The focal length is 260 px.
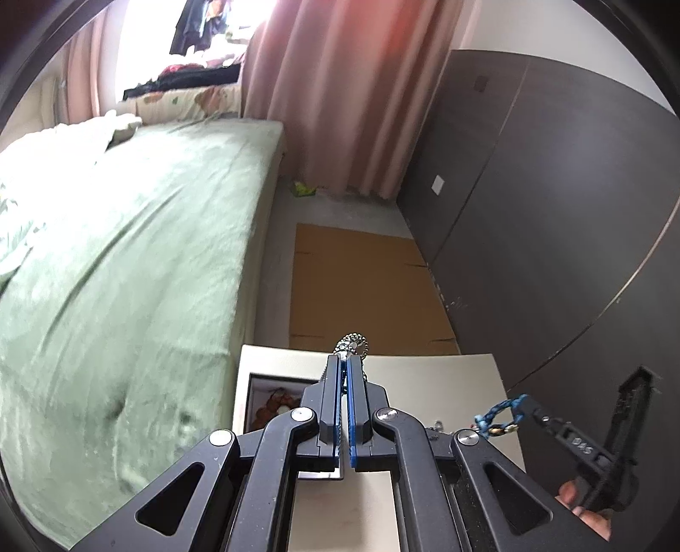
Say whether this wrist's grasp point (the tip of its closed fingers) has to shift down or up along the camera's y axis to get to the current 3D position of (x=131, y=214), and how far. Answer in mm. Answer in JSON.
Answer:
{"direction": "up", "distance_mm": 235}

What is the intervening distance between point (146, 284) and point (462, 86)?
150.4cm

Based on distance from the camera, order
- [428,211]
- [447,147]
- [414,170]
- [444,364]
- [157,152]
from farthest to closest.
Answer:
[414,170], [428,211], [447,147], [157,152], [444,364]

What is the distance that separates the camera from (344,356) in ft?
0.428

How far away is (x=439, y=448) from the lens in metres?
0.067

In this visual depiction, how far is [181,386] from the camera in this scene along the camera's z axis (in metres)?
0.279

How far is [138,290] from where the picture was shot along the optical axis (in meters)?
0.350

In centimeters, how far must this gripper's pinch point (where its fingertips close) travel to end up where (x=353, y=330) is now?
82.7

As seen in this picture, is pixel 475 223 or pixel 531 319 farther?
pixel 475 223

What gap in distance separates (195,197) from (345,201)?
1143 millimetres

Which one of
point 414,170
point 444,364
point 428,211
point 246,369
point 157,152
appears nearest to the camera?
point 246,369

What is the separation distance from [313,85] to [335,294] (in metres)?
1.093

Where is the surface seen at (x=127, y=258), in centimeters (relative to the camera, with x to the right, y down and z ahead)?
(-42.7, -7.3, 38.5)

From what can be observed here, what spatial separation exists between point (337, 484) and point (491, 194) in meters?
1.028

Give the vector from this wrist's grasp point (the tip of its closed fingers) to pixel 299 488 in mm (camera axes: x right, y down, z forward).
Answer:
(-49, 188, 107)

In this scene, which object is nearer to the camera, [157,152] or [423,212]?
[157,152]

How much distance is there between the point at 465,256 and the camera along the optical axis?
39.62 inches

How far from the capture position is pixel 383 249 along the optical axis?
1317 millimetres

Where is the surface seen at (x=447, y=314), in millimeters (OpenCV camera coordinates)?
(473, 89, 1104)

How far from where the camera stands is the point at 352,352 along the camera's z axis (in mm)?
137

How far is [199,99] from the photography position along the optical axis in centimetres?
101.9

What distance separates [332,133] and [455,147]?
25.99 inches

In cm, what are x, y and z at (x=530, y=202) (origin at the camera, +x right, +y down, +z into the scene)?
(61.4, -30.3, 64.9)

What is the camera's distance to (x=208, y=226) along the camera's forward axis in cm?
50.1

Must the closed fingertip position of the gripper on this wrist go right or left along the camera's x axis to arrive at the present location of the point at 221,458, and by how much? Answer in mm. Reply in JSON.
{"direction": "left", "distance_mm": 33}

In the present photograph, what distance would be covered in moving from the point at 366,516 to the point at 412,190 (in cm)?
159.5
